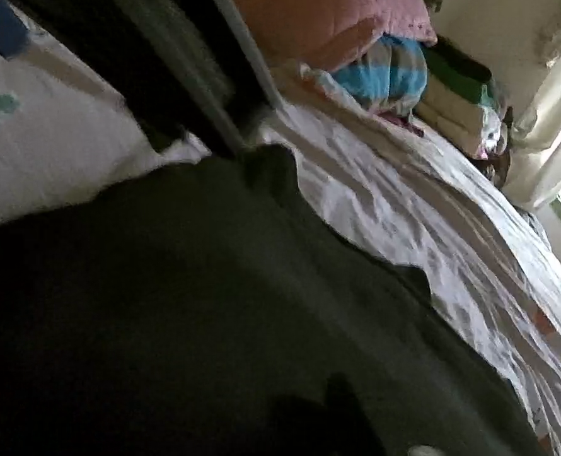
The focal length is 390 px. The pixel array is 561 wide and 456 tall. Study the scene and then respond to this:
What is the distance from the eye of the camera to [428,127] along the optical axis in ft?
4.71

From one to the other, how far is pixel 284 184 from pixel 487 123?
1.63 m

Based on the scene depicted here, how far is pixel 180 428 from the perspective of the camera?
3.30 inches

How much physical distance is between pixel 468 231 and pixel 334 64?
0.29 m

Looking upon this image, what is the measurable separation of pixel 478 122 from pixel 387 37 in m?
1.06

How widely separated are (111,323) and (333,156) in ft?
1.07

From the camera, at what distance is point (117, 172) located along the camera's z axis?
0.19m

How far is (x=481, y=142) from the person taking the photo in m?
1.51

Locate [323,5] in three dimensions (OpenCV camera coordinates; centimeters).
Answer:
(7.3, -32.4, 49.7)

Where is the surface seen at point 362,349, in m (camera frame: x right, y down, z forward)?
(0.037, 0.052, 0.162)

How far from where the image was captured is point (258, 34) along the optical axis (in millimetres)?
513

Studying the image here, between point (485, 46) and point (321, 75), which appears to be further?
point (485, 46)

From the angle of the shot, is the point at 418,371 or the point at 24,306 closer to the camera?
the point at 24,306

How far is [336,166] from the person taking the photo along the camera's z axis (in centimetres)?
36.2

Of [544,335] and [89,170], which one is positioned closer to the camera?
[89,170]

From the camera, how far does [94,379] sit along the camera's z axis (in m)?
0.08

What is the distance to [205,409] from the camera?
0.09 meters
